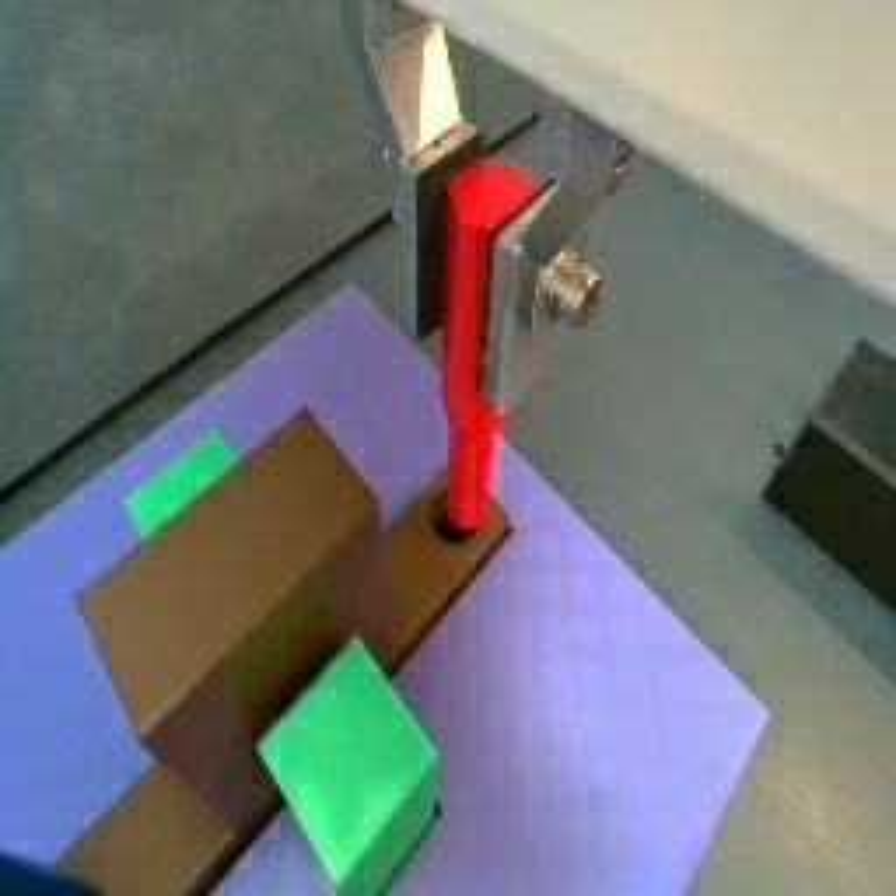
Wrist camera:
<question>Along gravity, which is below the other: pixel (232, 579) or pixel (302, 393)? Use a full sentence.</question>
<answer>Of pixel (232, 579) and pixel (302, 393), pixel (302, 393) is lower.</answer>
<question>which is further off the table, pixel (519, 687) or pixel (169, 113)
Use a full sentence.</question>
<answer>Of pixel (519, 687) and pixel (169, 113), pixel (169, 113) is higher.</answer>
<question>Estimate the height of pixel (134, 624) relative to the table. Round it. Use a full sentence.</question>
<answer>Relative to the table, the height of pixel (134, 624) is 13 centimeters.</answer>
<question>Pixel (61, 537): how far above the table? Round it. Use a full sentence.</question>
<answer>Pixel (61, 537) is 5 centimeters above the table.</answer>
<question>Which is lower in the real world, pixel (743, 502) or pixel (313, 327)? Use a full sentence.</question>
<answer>The one that's lower is pixel (743, 502).</answer>
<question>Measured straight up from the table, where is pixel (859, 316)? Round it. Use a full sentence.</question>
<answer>Pixel (859, 316) is 0 centimeters above the table.</answer>
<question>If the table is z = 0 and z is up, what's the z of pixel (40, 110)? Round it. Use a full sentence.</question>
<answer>Relative to the table, the height of pixel (40, 110) is 9 centimeters.</answer>
